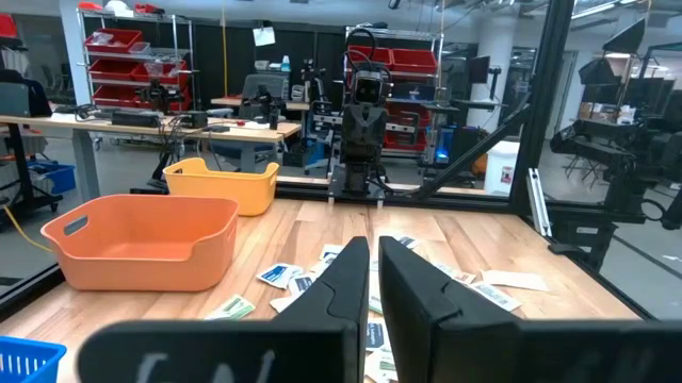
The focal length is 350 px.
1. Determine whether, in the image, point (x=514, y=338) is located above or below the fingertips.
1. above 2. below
2. below
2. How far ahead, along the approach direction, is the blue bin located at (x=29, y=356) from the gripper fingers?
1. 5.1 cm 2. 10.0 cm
2. 10.0 cm
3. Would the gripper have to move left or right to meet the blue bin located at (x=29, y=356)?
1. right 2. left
2. left
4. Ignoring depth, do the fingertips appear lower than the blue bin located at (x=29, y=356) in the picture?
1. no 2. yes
1. no
